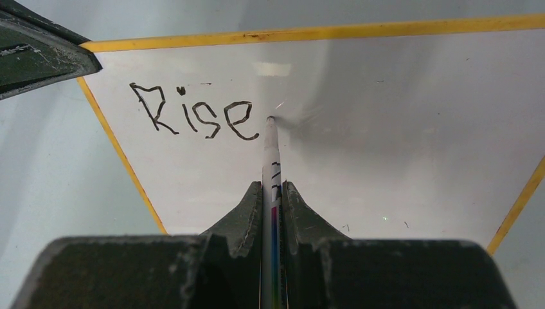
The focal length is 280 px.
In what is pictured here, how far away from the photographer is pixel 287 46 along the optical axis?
0.151m

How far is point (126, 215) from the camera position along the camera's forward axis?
34.3 centimetres

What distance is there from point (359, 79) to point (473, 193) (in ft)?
0.387

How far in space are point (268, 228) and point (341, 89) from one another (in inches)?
3.72

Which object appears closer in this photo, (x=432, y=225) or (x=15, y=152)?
(x=432, y=225)

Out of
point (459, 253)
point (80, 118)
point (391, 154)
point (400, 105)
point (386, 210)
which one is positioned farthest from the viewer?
point (80, 118)

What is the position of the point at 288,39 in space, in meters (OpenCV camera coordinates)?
(0.008, -0.063, 0.148)

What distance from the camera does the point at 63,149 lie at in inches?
15.10

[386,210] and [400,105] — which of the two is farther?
[386,210]

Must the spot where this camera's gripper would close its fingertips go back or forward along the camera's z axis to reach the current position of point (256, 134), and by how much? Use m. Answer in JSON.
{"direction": "forward", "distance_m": 0.042}

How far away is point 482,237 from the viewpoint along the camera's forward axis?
0.700 feet

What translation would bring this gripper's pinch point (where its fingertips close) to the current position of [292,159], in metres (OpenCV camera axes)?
(0.013, -0.014, 0.049)

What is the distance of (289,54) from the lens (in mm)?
153

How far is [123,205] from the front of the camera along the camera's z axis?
346 mm

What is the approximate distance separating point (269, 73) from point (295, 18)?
0.229 m

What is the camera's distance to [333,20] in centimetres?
33.9

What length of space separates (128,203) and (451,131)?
0.350 metres

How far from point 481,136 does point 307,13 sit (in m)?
0.264

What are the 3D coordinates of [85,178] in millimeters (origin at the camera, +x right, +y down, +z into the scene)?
(-252, 30, 366)

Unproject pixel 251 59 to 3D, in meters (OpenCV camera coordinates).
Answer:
(-0.013, -0.055, 0.159)

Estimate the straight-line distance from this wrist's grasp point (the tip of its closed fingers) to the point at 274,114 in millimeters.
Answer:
53

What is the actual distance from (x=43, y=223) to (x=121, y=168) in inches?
5.21

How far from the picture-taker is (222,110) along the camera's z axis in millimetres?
184

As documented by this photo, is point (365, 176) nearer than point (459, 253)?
No

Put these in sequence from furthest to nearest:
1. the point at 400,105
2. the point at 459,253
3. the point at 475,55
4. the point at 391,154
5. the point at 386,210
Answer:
the point at 386,210, the point at 391,154, the point at 400,105, the point at 475,55, the point at 459,253

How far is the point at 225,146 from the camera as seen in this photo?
203 millimetres

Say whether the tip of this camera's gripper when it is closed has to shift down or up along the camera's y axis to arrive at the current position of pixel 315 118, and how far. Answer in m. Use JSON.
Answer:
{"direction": "up", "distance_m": 0.041}
